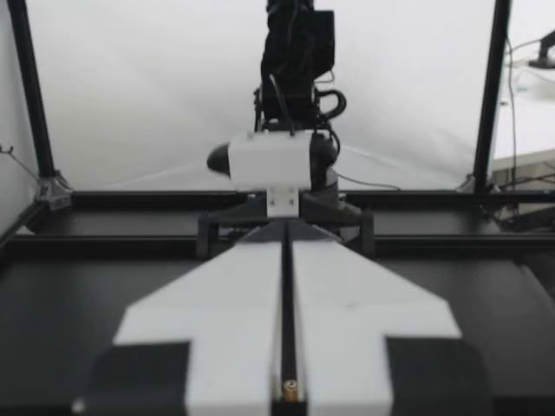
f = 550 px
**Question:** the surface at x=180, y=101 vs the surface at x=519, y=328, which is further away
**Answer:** the surface at x=180, y=101

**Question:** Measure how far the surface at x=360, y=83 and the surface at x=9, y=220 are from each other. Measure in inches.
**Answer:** 23.0 inches

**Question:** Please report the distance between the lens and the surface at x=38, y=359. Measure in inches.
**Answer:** 22.2 inches

